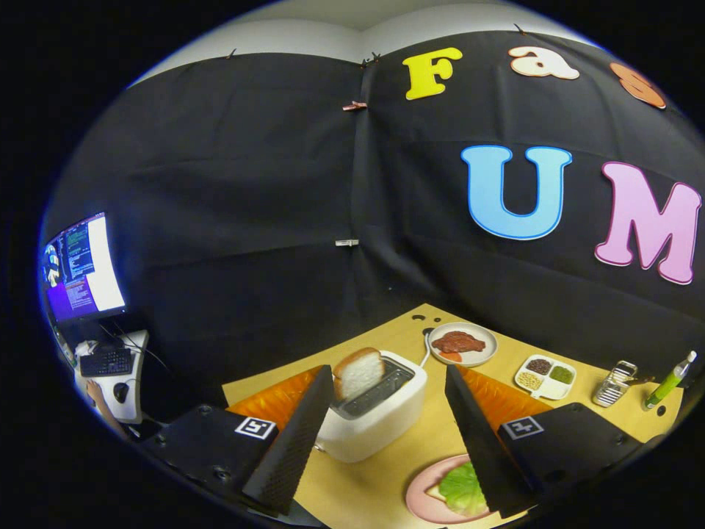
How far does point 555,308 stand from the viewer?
481mm

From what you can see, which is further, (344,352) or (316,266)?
(316,266)

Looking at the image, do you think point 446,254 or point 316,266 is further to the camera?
point 316,266

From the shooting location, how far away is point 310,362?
585 mm

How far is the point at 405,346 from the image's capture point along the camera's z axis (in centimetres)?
61.5

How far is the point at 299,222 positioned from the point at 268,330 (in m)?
0.488

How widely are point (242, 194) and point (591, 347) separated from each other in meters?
1.249

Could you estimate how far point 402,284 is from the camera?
966mm

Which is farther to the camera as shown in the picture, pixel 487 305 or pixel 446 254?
pixel 446 254

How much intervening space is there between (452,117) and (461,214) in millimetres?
396

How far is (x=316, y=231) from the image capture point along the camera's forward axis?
935mm

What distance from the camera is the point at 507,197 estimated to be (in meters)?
0.545

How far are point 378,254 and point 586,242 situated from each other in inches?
29.68

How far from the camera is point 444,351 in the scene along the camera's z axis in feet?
1.799

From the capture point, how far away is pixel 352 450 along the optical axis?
23.4 centimetres

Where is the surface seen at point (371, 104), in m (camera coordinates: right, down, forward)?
(0.044, -0.840, 0.871)

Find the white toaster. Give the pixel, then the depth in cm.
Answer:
[374,419], 24.5 cm

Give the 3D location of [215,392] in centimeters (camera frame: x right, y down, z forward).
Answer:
(-61.0, 58.7, 74.7)

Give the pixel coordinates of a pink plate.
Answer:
[420, 494]
